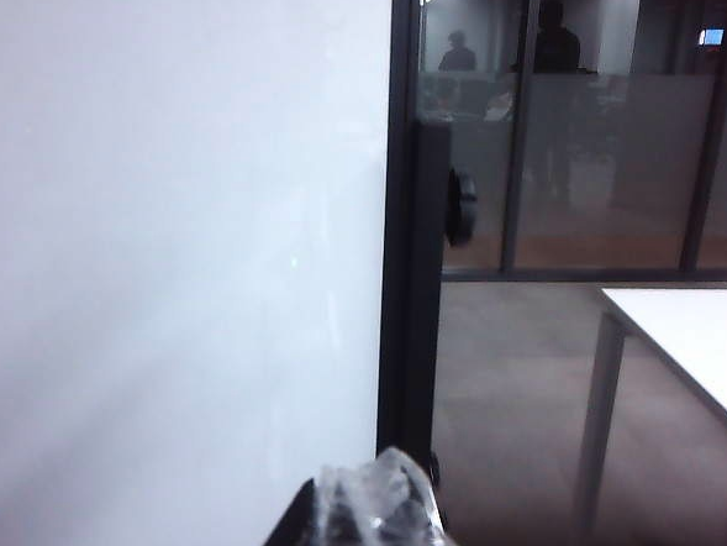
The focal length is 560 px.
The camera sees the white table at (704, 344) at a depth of 93.9 centimetres.
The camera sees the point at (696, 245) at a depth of 314.0 centimetres.
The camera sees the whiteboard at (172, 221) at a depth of 34.7 centimetres.
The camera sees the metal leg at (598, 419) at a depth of 122.9 centimetres.
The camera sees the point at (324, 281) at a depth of 36.8 centimetres.
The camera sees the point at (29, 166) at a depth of 32.9 centimetres.
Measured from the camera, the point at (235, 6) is 31.3 centimetres away.
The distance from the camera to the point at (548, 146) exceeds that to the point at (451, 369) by 65.1 centimetres.
